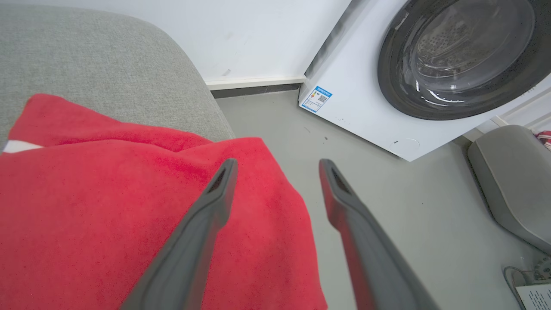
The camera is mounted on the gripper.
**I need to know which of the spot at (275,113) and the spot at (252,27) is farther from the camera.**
the spot at (275,113)

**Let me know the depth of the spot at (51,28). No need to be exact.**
186 millimetres

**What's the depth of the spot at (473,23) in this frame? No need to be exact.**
499 millimetres

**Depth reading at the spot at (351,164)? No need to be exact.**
843 millimetres

